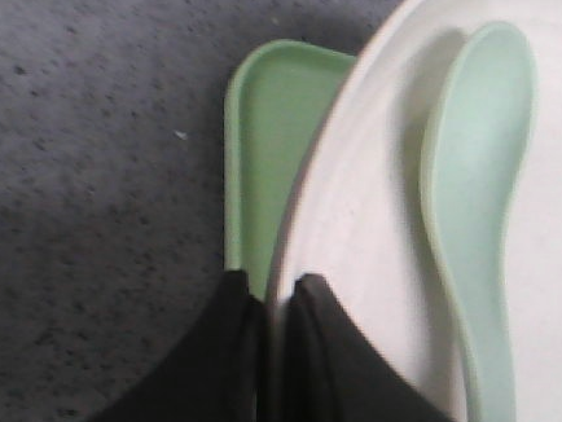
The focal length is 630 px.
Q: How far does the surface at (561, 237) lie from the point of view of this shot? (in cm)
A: 19.4
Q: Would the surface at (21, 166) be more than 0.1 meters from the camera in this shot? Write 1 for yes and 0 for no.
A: 1
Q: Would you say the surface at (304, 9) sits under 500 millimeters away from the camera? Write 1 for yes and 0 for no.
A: 1
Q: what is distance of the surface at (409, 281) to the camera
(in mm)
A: 160
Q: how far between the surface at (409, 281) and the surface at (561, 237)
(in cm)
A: 6.4
